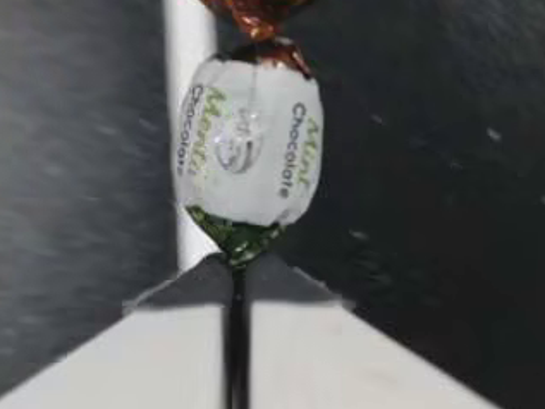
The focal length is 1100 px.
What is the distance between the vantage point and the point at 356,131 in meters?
0.272

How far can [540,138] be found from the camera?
0.899ft

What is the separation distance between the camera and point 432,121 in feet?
0.895

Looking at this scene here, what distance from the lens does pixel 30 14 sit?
269mm

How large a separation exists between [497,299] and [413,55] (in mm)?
64

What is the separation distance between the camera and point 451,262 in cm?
27.3

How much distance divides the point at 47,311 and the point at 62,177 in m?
0.033

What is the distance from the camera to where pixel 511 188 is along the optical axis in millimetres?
274

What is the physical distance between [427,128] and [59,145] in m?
0.090

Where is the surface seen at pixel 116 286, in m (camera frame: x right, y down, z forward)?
(-0.039, 0.020, 0.269)

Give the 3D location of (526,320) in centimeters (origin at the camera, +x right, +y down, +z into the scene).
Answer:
(6.3, 2.9, 27.4)

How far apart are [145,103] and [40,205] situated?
0.036 m

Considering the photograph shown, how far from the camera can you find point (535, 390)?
273 millimetres

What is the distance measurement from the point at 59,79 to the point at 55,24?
1.3 cm

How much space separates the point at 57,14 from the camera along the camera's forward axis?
0.884 feet

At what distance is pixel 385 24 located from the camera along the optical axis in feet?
0.894

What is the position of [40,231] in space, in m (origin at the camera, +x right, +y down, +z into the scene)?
(-0.057, 0.007, 0.268)

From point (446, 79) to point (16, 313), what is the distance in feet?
0.395
